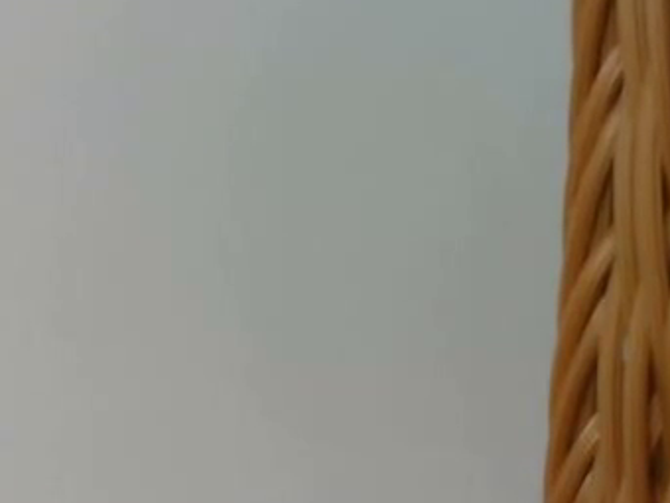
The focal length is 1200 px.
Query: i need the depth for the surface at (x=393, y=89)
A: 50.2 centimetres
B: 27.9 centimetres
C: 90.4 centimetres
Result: B
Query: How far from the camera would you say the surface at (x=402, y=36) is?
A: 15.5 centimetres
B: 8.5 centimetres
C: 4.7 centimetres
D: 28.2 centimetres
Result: D
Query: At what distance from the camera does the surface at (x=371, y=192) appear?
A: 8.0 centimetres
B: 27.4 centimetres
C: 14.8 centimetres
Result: B
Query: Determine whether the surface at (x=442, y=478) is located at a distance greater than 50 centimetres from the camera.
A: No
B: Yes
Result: A
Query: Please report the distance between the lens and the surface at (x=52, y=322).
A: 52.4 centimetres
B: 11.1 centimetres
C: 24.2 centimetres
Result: C
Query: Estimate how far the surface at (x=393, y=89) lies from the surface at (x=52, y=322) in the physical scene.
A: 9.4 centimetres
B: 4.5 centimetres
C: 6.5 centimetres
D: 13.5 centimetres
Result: A
